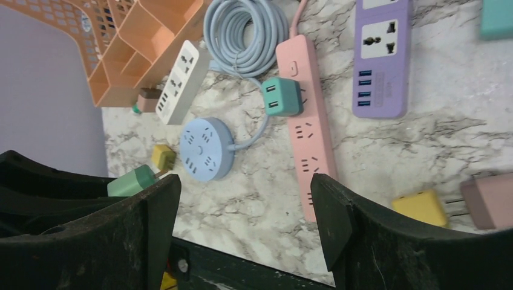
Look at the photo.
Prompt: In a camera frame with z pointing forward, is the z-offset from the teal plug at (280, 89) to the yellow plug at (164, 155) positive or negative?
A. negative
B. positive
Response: B

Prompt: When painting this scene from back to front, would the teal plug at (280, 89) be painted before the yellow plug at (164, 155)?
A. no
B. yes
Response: A

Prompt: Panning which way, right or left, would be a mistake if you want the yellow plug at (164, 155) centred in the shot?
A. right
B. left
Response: A

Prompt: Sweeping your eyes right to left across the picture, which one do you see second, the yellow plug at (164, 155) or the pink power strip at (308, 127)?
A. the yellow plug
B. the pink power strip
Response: A

